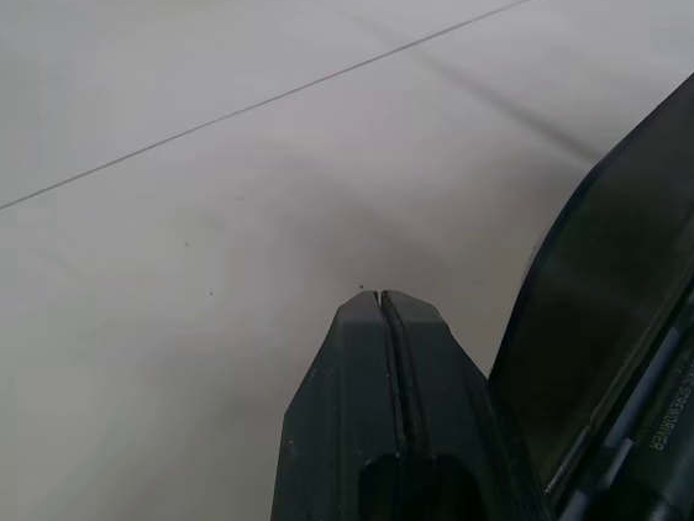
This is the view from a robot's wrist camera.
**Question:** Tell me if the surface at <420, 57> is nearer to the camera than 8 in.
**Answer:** No.

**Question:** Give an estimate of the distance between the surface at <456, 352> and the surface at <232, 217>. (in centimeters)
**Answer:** 11.3 cm.

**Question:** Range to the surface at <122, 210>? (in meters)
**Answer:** 0.162 m.

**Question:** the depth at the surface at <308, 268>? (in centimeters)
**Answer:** 15.6 cm.

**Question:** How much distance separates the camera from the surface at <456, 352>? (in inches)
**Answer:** 2.8 in.

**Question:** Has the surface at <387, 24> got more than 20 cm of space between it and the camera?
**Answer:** Yes.

